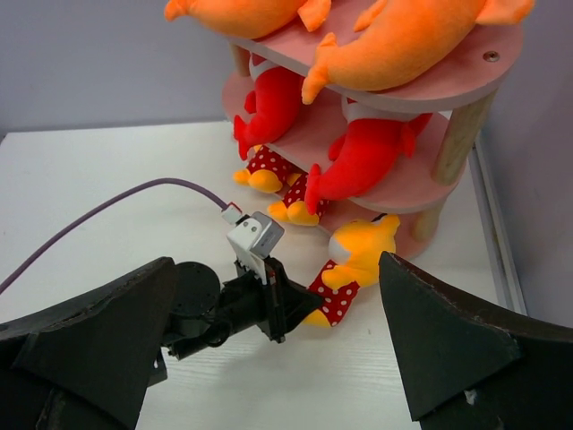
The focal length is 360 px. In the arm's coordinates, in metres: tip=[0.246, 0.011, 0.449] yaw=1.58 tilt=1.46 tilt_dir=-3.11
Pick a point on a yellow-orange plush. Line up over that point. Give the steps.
Yellow-orange plush: pixel (408, 36)
Where the gripper would land: (330, 394)
Offset right in the picture ≈ 0.089 m
Offset up in the picture ≈ 0.169 m
Picture right, in the arm's axes = (cos(yaw), sin(yaw)) = (cos(1.58), sin(1.58)) = (-0.009, 1.000)
Picture up, in the arm's axes = (-sin(yaw), cos(yaw)) = (-1.000, -0.009)
Move = offset right · picture right + offset up · picture up = 0.089 · (-0.009, 1.000) + 0.169 · (-1.000, -0.009) = (-0.170, 0.087) m
Goal = tip + move = (0.246, 0.011) + (-0.170, 0.087) = (0.076, 0.098) m
Length of the move = √((-0.170)² + 0.087²) = 0.191 m
Lined up already (within 0.02 m)? 0.191 ≥ 0.02, so no
